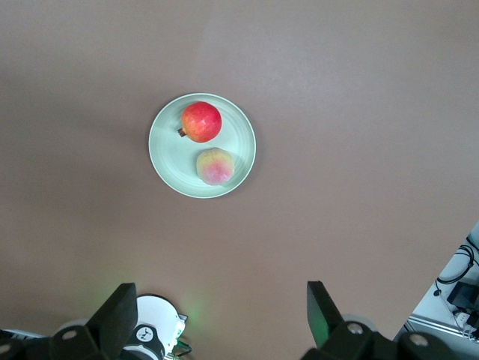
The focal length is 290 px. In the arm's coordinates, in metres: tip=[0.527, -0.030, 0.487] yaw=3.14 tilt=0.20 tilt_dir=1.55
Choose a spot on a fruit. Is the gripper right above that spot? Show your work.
Fruit: at (200, 116)
Spot straight below the gripper: (234, 138)
Error right in the picture ≈ -0.062 m
Error up in the picture ≈ 0.053 m
Picture right, in the arm's axes = (cos(yaw), sin(yaw)) = (cos(3.14), sin(3.14)) = (-1.000, 0.002)
Picture up, in the arm's axes = (-sin(yaw), cos(yaw)) = (-0.002, -1.000)
Move = error right * picture right + error up * picture up = -0.062 * (-1.000, 0.002) + 0.053 * (-0.002, -1.000) = (0.062, -0.053) m
Goal = tip + move = (0.527, -0.030) + (0.062, -0.053) = (0.589, -0.083) m
Length of the move = sqrt(0.062^2 + (-0.053)^2) = 0.082 m
Lined up (within 0.02 m)? 0.082 >= 0.02, so no
